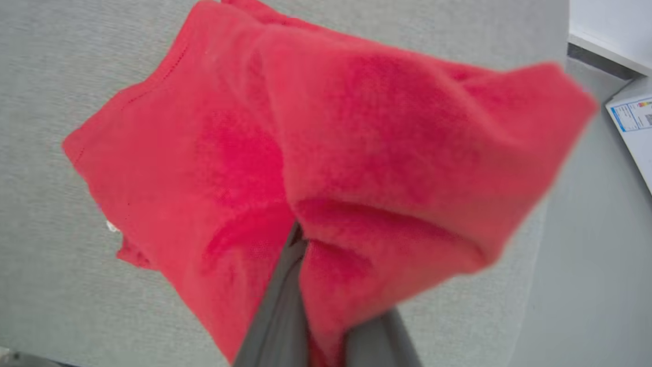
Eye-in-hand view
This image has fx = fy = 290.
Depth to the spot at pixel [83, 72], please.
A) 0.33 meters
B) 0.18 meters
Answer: B
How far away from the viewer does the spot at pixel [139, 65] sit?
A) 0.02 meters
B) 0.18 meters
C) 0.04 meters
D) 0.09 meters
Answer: B
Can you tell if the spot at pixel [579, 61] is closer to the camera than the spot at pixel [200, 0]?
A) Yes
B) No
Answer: B
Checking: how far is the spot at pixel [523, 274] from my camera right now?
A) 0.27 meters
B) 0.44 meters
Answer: A
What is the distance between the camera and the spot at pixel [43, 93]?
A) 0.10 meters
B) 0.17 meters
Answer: B
